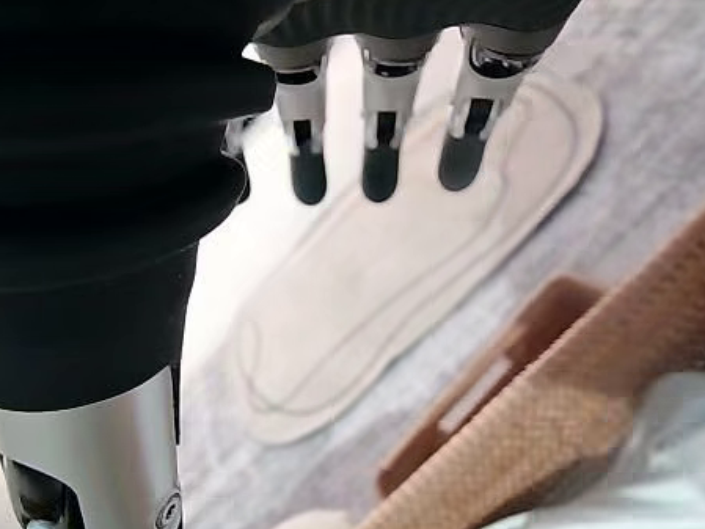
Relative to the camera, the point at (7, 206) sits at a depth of 6.3 cm.
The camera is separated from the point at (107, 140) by 6.3 cm.
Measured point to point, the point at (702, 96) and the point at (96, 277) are 67.1 cm apart.
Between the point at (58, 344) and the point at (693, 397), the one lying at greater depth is the point at (693, 397).
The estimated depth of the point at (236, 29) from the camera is 7.4 cm.
